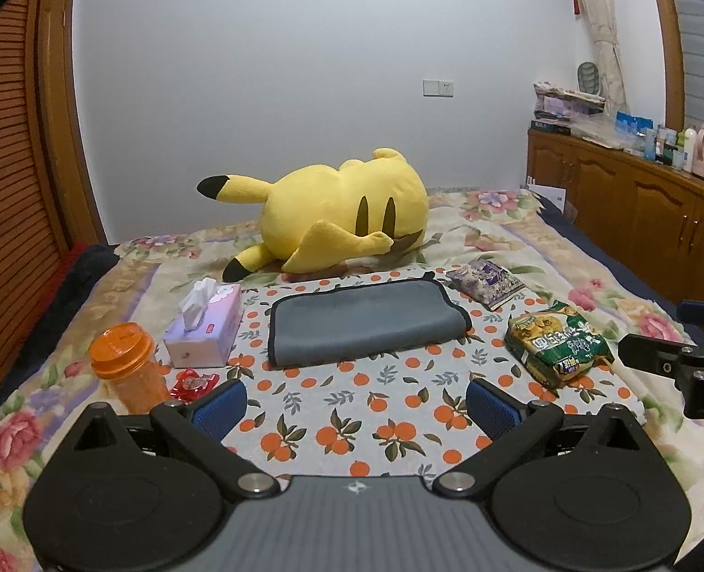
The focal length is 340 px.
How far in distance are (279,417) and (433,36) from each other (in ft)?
6.226

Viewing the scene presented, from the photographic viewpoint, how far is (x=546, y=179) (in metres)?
1.675

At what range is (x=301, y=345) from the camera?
47.6cm

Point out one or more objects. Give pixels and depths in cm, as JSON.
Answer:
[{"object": "purple packet", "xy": [486, 283], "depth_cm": 58.6}, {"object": "green snack bag", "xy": [557, 348], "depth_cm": 40.0}, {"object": "orange-print cloth", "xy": [356, 412], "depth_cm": 39.3}, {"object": "red wrapper", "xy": [193, 382], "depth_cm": 42.8}, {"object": "orange jar", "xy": [127, 362], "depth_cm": 29.9}, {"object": "yellow plush toy", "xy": [337, 214], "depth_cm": 72.1}]

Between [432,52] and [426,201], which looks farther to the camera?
[432,52]

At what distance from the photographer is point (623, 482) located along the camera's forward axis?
44mm

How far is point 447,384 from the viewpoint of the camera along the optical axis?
0.421 m

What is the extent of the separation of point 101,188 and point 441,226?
185.9 cm

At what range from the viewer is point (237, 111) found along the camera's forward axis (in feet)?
4.943

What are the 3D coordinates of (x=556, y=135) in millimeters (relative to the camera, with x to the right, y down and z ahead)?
(1104, -838, 1480)

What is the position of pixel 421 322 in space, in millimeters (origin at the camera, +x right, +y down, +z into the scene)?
(105, 55, 506)

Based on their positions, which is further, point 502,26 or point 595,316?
point 502,26

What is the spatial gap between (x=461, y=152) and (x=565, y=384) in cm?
167.9

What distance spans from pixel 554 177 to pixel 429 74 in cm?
89.1

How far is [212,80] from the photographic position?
139.5cm

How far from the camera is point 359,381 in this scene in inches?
17.29

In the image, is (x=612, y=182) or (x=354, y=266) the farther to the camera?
(x=612, y=182)

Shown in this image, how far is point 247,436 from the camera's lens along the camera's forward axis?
36.4 cm
